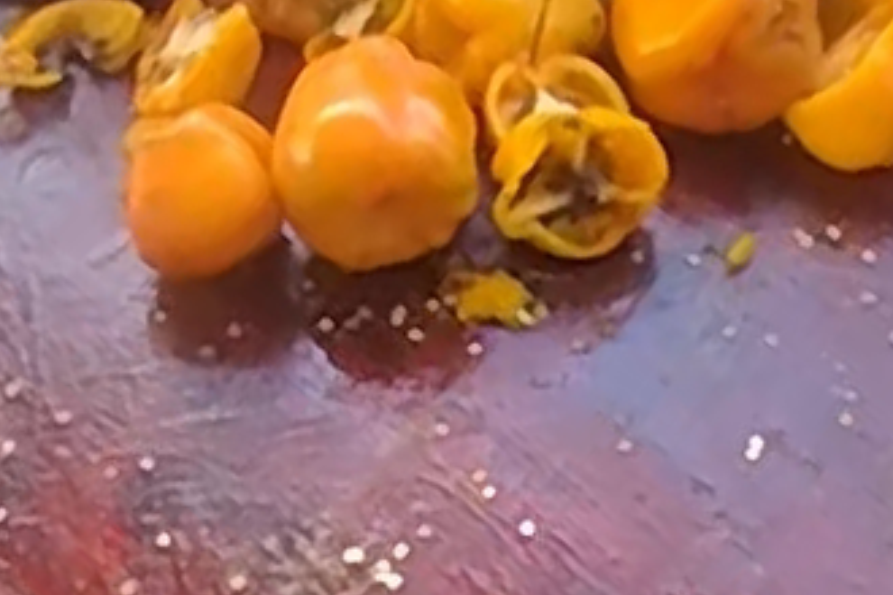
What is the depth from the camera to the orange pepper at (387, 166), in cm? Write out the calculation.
Opposite edges: (371, 34), (371, 270)
Actual size parallel to the image plane: about 8.2 cm
Apparent size = 270 - 34 = 236 px
Focal length: about 1530 px
Distance = focal length * actual size / apparent size = 1530 * 8.2 / 236 = 53.2 cm
